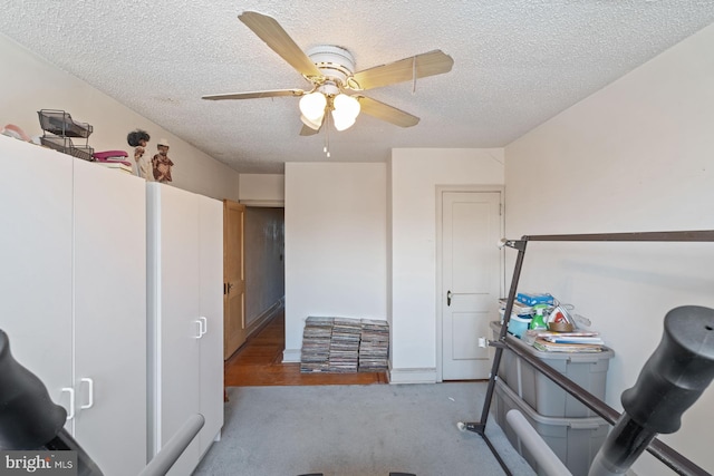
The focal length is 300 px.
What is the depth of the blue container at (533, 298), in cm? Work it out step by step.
Edges: (516, 299), (554, 300)
Physical size: about 29.7 cm
Apparent size = sqrt((554 - 516)^2 + (300 - 299)^2) = 38 px
Depth = focal length * physical size / apparent size = 300 * 29.7 / 38 = 234.5 cm
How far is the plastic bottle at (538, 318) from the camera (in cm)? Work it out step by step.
Edges: (540, 304), (537, 329)
Physical size: about 18.2 cm
Apparent size = sqrt((540 - 537)^2 + (329 - 304)^2) = 25 px
Depth = focal length * physical size / apparent size = 300 * 18.2 / 25 = 218.4 cm
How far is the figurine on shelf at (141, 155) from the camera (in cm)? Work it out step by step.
Edges: (138, 128), (141, 177)
Physical size: about 29.6 cm
Apparent size = sqrt((141 - 138)^2 + (177 - 128)^2) = 49 px
Depth = focal length * physical size / apparent size = 300 * 29.6 / 49 = 181.2 cm
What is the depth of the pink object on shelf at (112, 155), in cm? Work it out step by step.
Edges: (93, 156), (128, 153)
Physical size: about 17.7 cm
Apparent size = sqrt((128 - 93)^2 + (156 - 153)^2) = 35 px
Depth = focal length * physical size / apparent size = 300 * 17.7 / 35 = 151.7 cm
